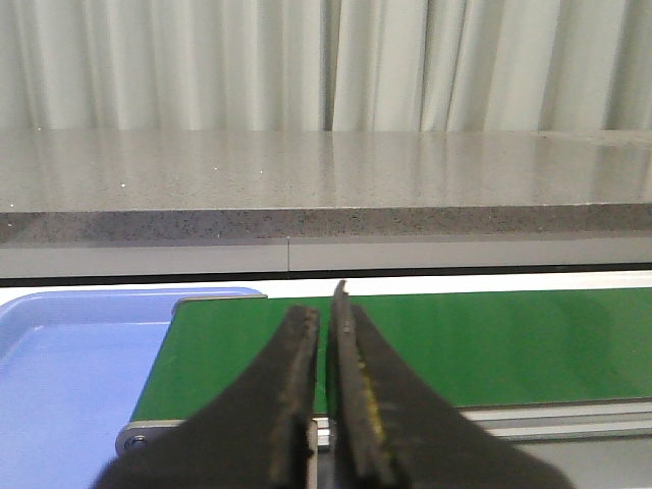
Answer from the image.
remaining end effector advance to the blue tray @ (x=61, y=378)?
A: 0.267 metres
B: 0.398 metres
C: 0.593 metres
-> A
What vertical correction in the tool frame aligns the tool tip with the blue tray @ (x=61, y=378)?
A: 0.205 metres up
B: 0.205 metres down
-> B
Looking at the image, does the blue tray @ (x=61, y=378) sit to the right of the end effector?
A: Yes
B: No
-> B
